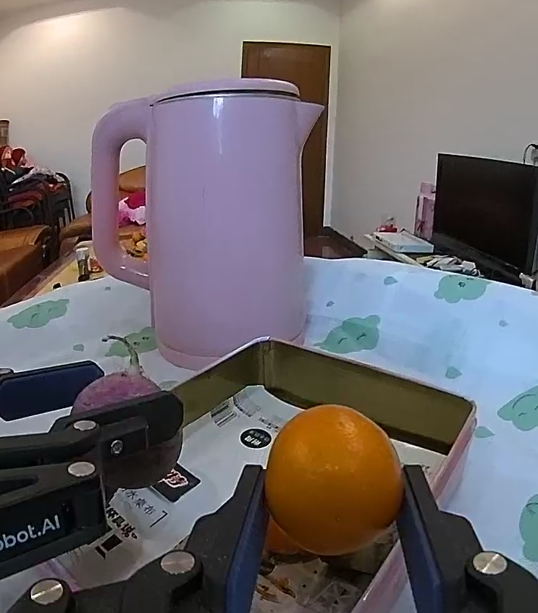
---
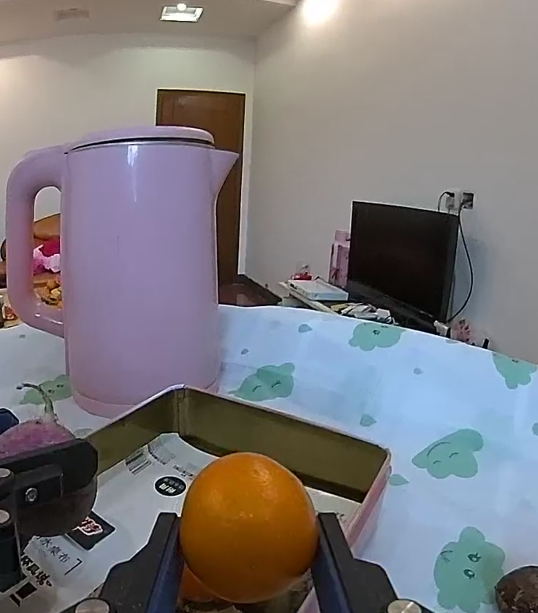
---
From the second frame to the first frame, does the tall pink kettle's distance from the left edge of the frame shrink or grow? Grow
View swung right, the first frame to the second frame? Yes
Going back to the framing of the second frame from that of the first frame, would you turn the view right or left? Right
